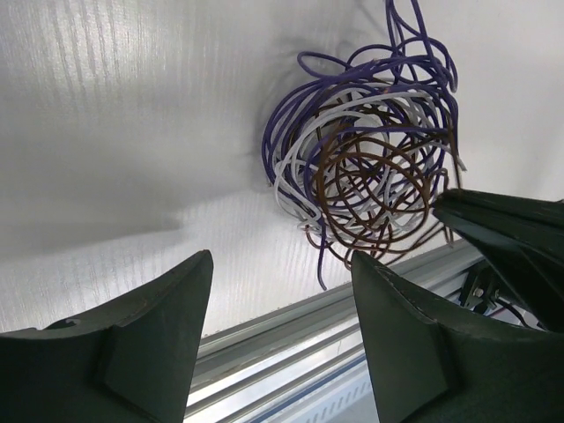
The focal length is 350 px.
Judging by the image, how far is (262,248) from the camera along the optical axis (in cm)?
18.9

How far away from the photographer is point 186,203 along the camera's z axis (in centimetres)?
15.0

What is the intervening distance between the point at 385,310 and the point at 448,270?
1.022ft

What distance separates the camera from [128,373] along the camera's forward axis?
0.070 m

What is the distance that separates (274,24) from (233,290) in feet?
0.429

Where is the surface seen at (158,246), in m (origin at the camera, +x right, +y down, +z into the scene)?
(-0.055, 0.013, 0.150)

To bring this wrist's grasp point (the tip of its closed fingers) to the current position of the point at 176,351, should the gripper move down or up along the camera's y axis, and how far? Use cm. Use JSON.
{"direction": "down", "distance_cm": 2.2}

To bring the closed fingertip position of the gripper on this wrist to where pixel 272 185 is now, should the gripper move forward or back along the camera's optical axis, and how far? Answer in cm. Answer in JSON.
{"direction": "forward", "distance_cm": 2.0}

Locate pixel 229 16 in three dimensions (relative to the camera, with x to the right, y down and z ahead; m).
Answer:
(-0.020, -0.075, 0.129)

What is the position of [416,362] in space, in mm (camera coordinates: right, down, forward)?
(29, 32, 75)

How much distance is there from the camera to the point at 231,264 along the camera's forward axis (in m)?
0.180

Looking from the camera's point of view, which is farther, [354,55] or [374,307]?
[354,55]

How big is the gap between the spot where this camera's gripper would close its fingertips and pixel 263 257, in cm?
4.5

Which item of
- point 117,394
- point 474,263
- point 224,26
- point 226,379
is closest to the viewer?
point 117,394

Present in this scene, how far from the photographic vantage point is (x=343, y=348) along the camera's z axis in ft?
0.973

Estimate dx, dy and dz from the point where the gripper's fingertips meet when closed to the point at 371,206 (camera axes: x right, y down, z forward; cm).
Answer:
(4.2, -2.2, 0.9)

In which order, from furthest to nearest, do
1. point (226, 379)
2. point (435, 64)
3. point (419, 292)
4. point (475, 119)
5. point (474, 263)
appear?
point (474, 263), point (475, 119), point (226, 379), point (435, 64), point (419, 292)

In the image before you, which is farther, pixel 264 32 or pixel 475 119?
pixel 475 119

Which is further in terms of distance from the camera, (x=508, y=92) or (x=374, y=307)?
(x=508, y=92)

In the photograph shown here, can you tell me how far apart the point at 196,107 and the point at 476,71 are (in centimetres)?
21.4

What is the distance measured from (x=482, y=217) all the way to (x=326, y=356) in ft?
0.625

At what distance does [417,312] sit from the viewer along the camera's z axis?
0.080 m

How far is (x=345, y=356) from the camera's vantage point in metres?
0.306

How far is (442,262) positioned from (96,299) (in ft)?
1.059

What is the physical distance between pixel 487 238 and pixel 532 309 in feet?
0.141

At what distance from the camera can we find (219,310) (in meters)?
0.189

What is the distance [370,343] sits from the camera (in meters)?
0.115
